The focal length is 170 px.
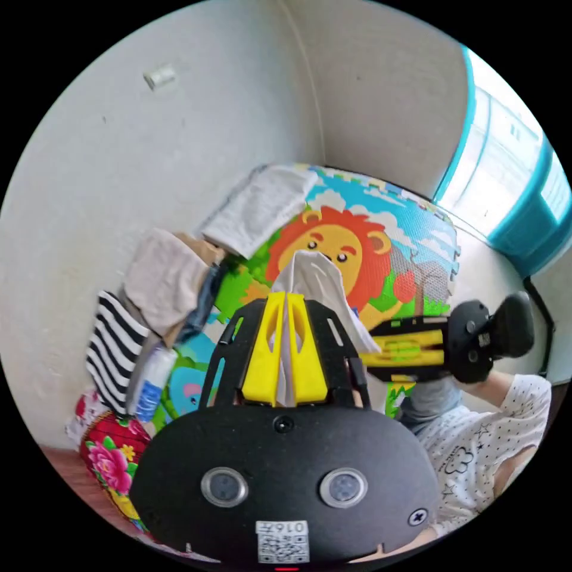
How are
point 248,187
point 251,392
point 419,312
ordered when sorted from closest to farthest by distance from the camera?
1. point 251,392
2. point 419,312
3. point 248,187

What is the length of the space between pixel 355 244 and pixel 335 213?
0.616ft

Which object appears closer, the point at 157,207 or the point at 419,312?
the point at 419,312

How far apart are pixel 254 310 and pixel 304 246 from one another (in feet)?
1.930

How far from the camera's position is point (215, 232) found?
73.0 centimetres

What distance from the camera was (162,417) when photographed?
517 millimetres

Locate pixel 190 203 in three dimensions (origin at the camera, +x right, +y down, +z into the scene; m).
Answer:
(-0.540, -0.471, 0.742)

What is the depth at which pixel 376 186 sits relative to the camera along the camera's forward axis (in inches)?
26.92

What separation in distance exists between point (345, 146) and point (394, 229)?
1467mm

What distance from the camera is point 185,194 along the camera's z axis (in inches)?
27.22

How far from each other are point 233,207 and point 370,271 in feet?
2.376

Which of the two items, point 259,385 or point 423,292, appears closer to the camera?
point 259,385

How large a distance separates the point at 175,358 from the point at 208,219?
30.79 inches

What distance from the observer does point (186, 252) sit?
1.887ft

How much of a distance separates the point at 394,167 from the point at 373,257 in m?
1.533

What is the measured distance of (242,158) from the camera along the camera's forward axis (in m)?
0.841

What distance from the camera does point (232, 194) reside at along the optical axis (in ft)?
3.078

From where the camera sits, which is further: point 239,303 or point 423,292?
point 239,303

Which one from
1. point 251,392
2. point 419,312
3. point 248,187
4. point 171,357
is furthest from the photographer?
point 248,187

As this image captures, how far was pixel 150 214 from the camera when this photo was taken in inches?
22.94

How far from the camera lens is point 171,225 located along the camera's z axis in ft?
2.336

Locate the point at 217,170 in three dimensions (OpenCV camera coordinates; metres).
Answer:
(-0.414, -0.687, 0.764)

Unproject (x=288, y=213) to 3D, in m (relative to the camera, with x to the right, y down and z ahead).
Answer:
(-0.006, -0.337, 0.684)
